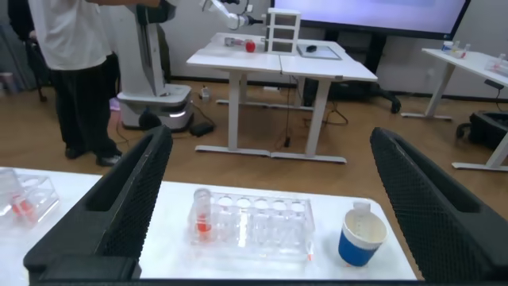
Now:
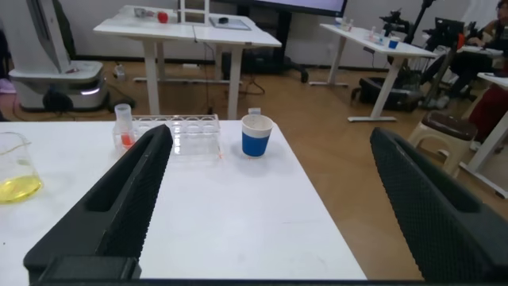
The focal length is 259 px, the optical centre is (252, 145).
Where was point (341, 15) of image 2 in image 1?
[451, 38]
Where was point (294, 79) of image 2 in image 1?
[382, 109]
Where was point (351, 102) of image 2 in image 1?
[456, 141]
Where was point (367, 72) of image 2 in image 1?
[478, 103]
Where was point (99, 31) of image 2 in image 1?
[192, 63]
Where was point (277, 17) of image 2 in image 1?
[369, 40]
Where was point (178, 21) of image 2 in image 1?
[265, 50]
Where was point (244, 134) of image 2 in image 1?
[345, 237]
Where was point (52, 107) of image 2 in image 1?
[145, 127]
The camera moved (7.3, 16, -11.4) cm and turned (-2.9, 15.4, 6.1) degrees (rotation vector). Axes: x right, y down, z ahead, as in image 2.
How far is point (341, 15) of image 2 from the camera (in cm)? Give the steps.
Match in image 1: (451, 38)
Lens distortion: small
Without the rotation = (451, 38) rotated by (2.9, -15.4, -6.1) degrees = (349, 24)
Disparity in y = 24 - 15 = 9 px, too small to triangulate
Estimated depth ≈ 317.6 cm
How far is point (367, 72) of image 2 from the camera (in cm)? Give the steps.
Match in image 1: (478, 103)
Lens distortion: small
Without the rotation = (478, 103) rotated by (2.9, -15.4, -6.1) degrees = (373, 80)
Disparity in y = 80 - 72 = 8 px, too small to triangulate
Estimated depth ≈ 407.5 cm
